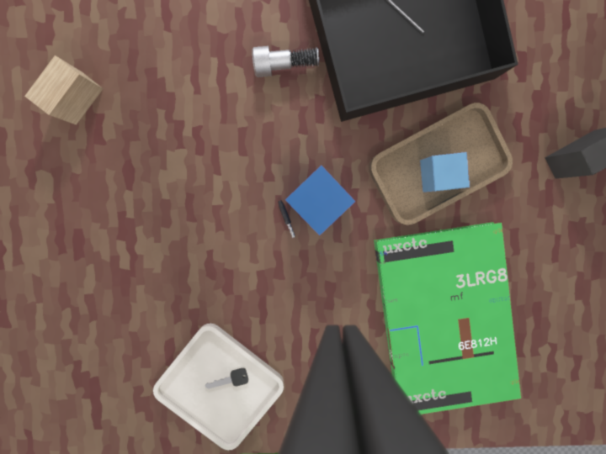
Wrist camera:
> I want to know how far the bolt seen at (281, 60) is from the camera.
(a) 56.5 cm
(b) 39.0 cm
(b) 39.0 cm
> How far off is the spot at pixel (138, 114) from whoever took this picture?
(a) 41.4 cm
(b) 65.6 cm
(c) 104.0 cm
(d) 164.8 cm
(a) 41.4 cm
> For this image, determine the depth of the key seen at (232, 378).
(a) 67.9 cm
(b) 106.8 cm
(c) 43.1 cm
(c) 43.1 cm
